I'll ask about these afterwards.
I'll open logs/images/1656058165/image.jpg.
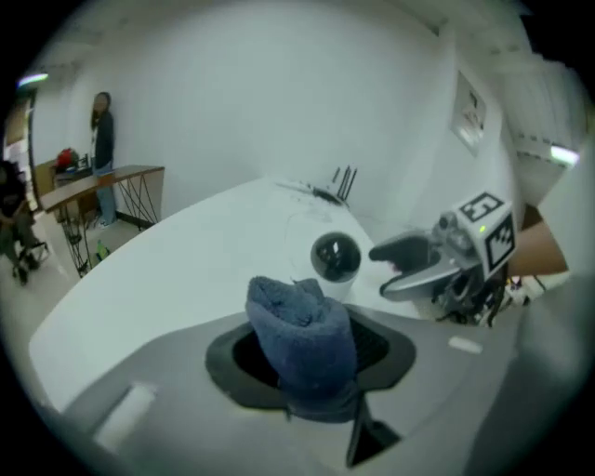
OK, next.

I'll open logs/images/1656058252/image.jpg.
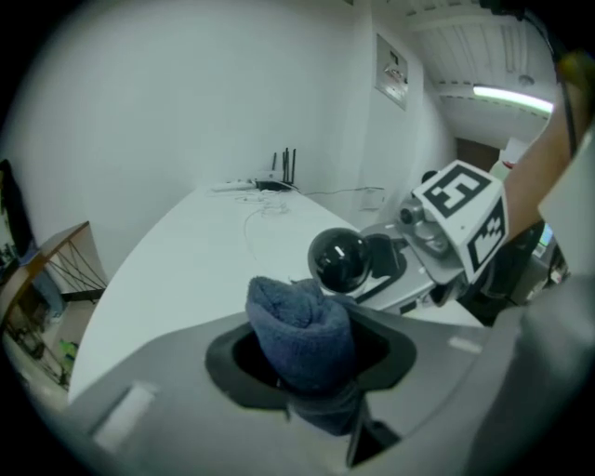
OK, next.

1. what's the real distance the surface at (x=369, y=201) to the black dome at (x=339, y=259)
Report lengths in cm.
118.7 centimetres
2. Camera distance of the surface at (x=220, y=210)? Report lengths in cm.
44.2 centimetres
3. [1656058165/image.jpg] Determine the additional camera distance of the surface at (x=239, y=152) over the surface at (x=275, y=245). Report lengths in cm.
55.0 centimetres
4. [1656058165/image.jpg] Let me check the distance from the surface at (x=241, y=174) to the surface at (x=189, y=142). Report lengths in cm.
52.0 centimetres
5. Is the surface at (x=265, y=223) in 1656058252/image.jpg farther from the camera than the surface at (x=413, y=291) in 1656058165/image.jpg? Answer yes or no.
Yes
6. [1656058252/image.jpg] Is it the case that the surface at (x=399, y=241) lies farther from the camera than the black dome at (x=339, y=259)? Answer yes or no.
Yes
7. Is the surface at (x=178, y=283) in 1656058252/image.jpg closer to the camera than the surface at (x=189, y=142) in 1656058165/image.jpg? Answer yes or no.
Yes
